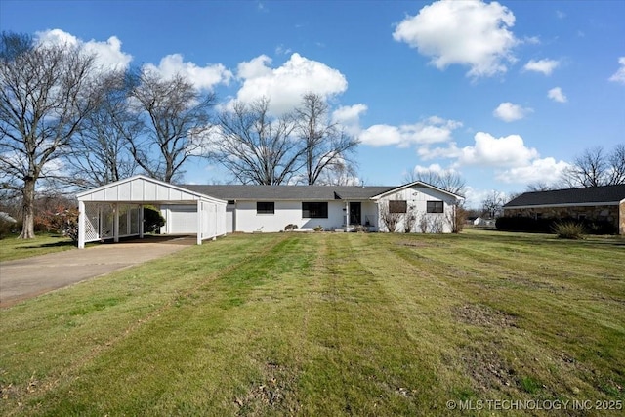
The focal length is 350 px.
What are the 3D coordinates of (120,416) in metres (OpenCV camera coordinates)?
(-1.53, 1.66, 2.81)

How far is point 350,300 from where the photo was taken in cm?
608

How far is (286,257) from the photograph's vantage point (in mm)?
11906

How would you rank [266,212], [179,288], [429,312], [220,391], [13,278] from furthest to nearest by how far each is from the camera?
[266,212] → [13,278] → [179,288] → [429,312] → [220,391]

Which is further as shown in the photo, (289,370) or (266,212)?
(266,212)

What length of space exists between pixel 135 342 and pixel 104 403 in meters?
1.36

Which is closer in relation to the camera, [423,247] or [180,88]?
[423,247]

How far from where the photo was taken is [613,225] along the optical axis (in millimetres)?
25641

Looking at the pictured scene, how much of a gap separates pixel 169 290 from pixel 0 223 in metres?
28.5

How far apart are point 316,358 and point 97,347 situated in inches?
104

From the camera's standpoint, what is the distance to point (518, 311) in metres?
5.34

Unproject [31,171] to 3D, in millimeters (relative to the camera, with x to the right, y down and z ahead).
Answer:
(-20342, -2689, 25531)

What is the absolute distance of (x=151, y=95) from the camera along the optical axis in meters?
36.1

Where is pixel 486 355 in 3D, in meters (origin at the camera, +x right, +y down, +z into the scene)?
(1.88, 1.59, 3.81)

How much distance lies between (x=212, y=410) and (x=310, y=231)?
75.7ft

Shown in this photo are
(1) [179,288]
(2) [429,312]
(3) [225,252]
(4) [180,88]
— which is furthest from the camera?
(4) [180,88]

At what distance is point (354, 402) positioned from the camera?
295 centimetres

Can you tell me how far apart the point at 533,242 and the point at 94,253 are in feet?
65.0

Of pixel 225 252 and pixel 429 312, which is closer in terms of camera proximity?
pixel 429 312

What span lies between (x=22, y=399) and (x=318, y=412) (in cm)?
261

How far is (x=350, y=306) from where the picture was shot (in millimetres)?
5695

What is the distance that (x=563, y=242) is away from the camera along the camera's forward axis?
55.5 feet

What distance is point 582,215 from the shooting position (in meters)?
28.2
